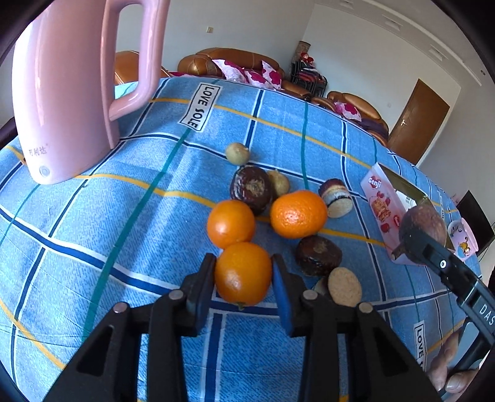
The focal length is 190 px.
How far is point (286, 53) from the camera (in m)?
2.716
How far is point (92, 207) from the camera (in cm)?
12.0
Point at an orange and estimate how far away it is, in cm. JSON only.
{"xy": [298, 214], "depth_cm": 13.2}
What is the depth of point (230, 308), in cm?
10.8
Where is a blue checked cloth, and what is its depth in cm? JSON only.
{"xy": [117, 232], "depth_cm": 11.4}
